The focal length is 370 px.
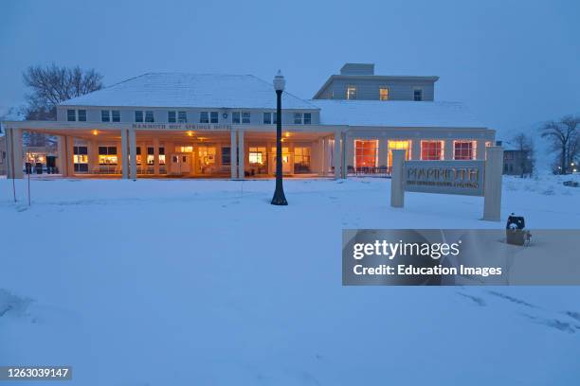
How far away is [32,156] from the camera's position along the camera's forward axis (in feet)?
163

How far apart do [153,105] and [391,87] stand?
24.8 meters

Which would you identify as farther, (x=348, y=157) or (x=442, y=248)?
(x=348, y=157)

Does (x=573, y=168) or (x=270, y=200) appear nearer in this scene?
(x=270, y=200)

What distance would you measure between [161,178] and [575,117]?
6648cm

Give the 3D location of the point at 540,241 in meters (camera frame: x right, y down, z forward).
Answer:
(4.72, 0.92, 6.92)

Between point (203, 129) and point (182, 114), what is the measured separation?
488cm

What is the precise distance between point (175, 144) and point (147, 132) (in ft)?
18.6

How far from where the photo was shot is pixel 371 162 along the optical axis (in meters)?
34.3

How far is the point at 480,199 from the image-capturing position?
15156 millimetres

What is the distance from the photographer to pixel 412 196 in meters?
15.7

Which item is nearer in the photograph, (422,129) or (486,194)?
(486,194)

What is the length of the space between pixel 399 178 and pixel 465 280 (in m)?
7.12

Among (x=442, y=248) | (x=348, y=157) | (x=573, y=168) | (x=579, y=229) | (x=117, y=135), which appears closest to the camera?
(x=442, y=248)

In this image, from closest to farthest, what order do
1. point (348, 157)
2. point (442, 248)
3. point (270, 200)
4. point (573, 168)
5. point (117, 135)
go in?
point (442, 248) → point (270, 200) → point (117, 135) → point (348, 157) → point (573, 168)

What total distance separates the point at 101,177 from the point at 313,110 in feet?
55.2

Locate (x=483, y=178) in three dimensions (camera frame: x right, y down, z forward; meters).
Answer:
(5.06, -0.38, 9.61)

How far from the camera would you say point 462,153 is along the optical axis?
115ft

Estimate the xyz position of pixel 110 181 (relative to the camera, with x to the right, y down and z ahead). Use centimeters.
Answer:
(-1043, -69, 2136)

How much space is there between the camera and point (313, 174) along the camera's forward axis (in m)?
32.1

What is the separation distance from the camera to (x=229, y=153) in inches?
1305

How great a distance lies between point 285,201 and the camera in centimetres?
1230

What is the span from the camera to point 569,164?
58.8 metres
